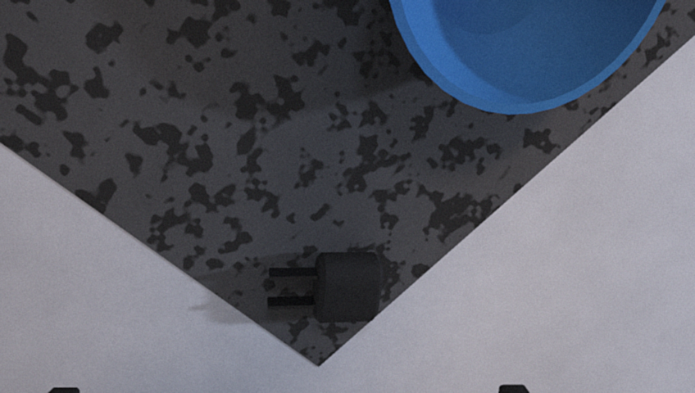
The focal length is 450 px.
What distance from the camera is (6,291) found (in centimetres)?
15.7

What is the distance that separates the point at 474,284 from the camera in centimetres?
19.9

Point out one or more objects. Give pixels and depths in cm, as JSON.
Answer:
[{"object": "plug", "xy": [335, 287], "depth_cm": 16.3}]

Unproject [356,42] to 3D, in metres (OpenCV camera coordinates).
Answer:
(0.003, -0.051, 0.150)

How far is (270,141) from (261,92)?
0.055 ft

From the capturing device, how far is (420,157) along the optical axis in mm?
170

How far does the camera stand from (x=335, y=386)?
20.4 centimetres

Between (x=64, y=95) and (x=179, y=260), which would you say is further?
(x=179, y=260)

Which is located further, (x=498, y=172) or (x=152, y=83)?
(x=498, y=172)

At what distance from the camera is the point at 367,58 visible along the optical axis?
0.500ft

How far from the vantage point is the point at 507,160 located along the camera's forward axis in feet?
0.586

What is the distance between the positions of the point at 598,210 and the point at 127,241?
0.192 meters

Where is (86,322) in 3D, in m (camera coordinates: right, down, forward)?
(-0.097, 0.047, 0.168)

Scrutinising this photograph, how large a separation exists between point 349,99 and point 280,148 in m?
0.029

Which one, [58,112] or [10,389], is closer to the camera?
[58,112]

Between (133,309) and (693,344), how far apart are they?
0.283 meters

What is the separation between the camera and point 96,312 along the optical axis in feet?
0.548

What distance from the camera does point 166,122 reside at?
0.147 metres
